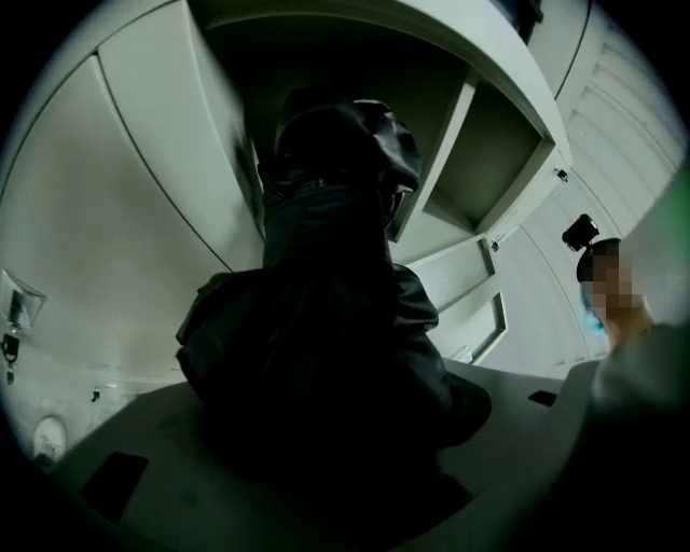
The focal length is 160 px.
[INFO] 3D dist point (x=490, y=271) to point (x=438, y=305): 0.190 m
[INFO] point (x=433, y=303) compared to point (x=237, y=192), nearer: point (x=237, y=192)
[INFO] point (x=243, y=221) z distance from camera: 0.076 m
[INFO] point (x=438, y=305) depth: 0.261 m
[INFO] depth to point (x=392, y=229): 0.281 m
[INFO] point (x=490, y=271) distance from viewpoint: 0.307 m
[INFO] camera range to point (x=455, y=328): 0.269 m
